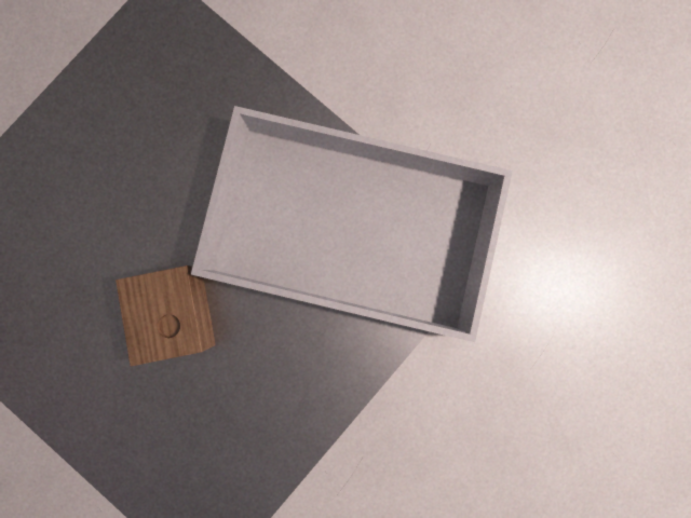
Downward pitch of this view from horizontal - 87°
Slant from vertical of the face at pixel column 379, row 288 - 90°
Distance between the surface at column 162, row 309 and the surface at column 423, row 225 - 203 mm
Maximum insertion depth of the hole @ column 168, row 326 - 5 mm
